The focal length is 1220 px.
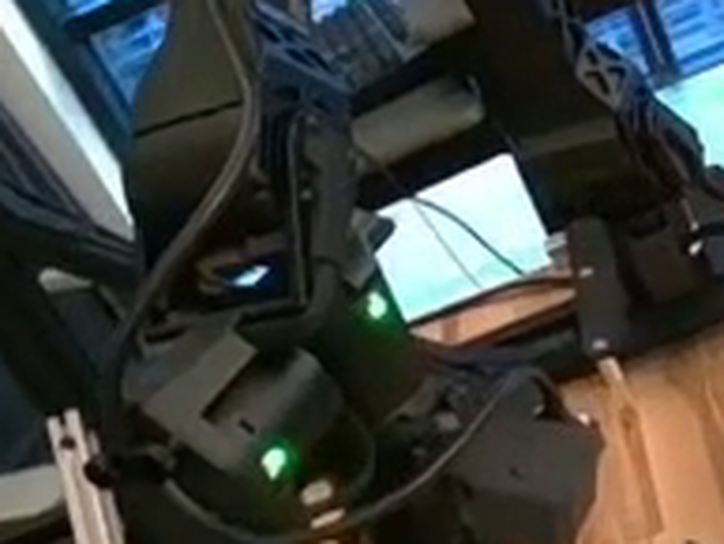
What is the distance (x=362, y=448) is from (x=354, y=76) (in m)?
0.881

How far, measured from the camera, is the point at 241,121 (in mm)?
415

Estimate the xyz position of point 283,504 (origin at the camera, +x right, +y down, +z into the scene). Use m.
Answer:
(-0.023, 0.073, 0.390)

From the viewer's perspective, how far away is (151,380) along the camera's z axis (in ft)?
1.310

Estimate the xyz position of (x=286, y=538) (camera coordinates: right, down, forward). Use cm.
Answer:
(-2.3, 8.5, 39.5)

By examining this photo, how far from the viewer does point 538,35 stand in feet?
2.108

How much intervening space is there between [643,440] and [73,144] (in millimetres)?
3255

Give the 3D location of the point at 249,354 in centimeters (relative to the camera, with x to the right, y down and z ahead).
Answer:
(-3.3, 2.7, 39.9)

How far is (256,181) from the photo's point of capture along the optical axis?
414mm

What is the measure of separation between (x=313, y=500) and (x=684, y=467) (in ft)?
0.933

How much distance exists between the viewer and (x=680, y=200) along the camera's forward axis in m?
0.714

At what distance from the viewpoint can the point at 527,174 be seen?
71.4 cm

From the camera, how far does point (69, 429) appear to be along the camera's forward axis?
2.577 ft

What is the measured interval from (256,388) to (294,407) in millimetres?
13

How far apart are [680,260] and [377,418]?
1.169ft

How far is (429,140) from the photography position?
1133 millimetres

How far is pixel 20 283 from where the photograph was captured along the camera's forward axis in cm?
75.1
